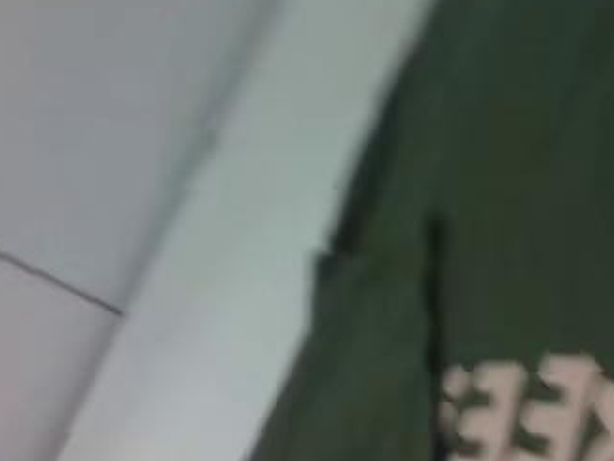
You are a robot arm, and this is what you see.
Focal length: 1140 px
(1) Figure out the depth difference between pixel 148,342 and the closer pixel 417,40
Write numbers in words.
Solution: six inches
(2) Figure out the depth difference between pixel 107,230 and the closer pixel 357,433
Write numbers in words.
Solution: sixteen inches
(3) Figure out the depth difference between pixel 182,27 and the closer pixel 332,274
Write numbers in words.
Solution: fourteen inches
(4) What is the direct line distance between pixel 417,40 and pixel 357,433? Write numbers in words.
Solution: eleven inches
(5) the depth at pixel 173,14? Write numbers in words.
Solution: forty inches
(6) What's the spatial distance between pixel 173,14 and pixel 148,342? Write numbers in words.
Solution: twelve inches
